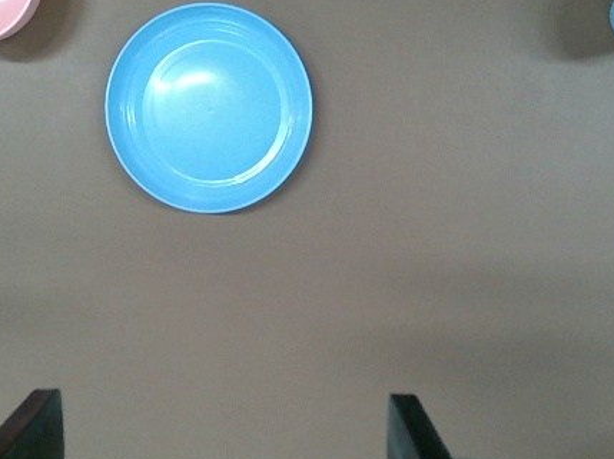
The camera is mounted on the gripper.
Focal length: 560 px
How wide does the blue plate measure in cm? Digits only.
19.8
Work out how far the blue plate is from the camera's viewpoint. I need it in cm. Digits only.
54.6
